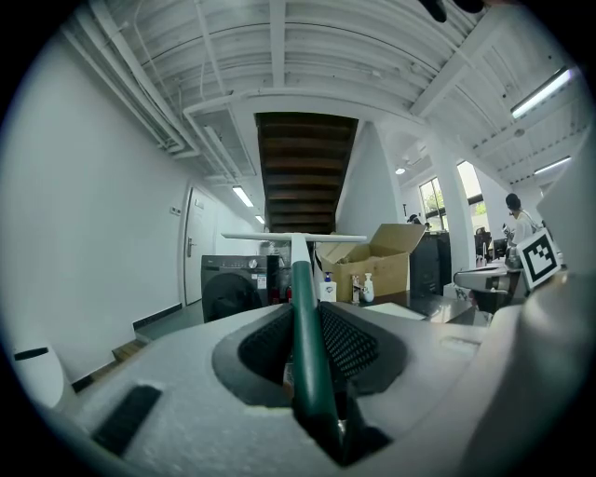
1. Which of pixel 315,320 and pixel 177,228 is at the greater distance from the camera? Answer in JSON.
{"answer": "pixel 177,228"}
2. In terms of depth, which comes first from the camera: the handle at pixel 304,321 or pixel 371,188? Answer in JSON.
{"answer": "handle at pixel 304,321"}
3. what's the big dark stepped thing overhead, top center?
It's the underside of a staircase.
4. Pixel 197,201 or pixel 270,142, farther from camera? Answer in JSON.
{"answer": "pixel 197,201"}
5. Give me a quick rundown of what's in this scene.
The gripper is holding a tool with a dark green handle and a thin white crossbar at its far end. Beyond it are an open cardboard box, some bottles and a dark front-loading appliance that looks like a washing machine, with the underside of a staircase above. It's a white-walled indoor space with a door on the left, and a person and a black-and-white square marker on the right.
6. Pixel 317,195 — depth? Report lengths in m. Answer in JSON.
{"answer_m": 2.28}
